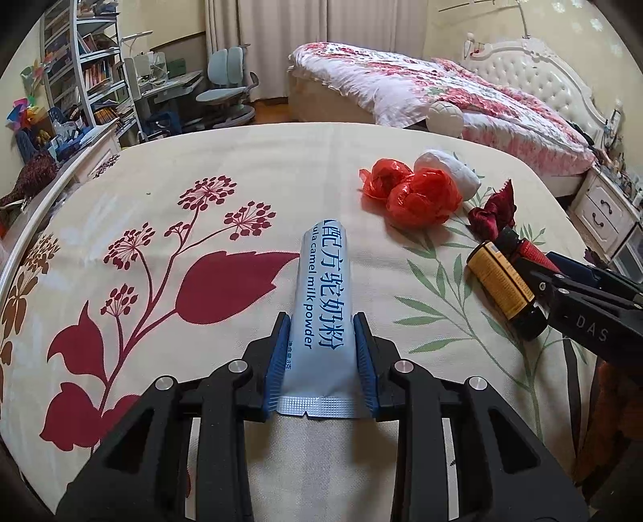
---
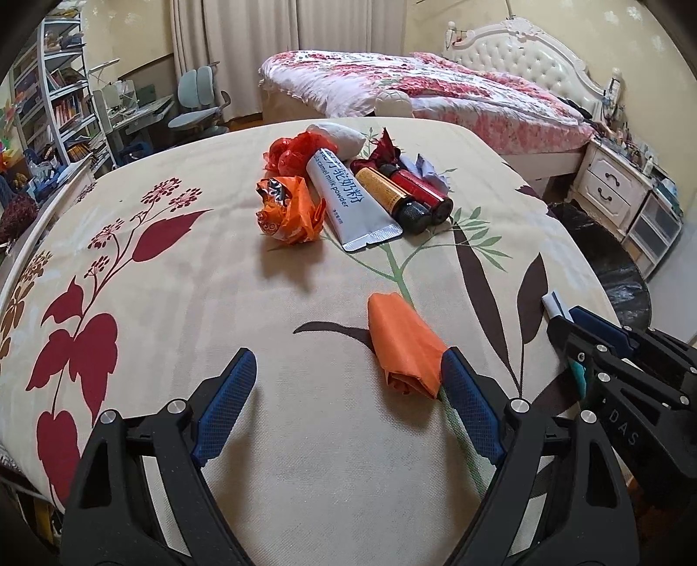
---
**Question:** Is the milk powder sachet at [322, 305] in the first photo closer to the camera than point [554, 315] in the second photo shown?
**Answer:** Yes.

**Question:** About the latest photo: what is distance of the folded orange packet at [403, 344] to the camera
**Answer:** 0.110 metres.

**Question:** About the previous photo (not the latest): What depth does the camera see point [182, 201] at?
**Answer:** 0.195 metres.

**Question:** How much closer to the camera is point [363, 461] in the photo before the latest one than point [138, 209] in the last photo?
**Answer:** 0.146 metres.

